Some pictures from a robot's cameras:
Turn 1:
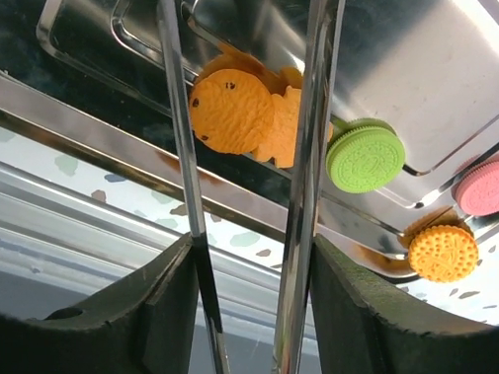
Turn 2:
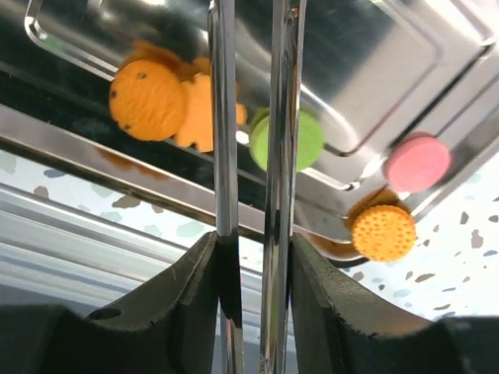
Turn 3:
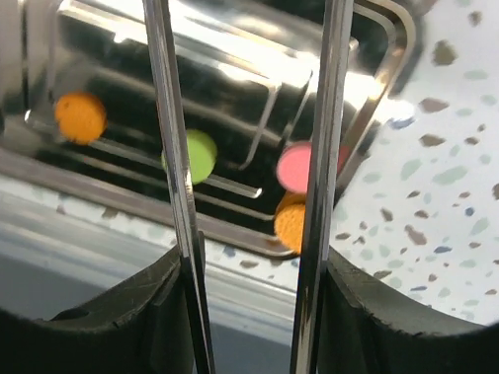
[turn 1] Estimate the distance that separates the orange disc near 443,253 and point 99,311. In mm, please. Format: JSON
{"value_mm": 266}

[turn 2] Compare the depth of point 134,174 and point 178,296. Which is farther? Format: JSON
{"value": "point 134,174"}

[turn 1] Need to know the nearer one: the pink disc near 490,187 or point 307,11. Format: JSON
{"value": "point 307,11"}

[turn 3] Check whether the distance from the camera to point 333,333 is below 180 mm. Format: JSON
{"value": true}

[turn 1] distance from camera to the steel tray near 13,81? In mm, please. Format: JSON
{"value_mm": 177}

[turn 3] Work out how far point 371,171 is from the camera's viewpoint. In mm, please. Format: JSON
{"value_mm": 335}

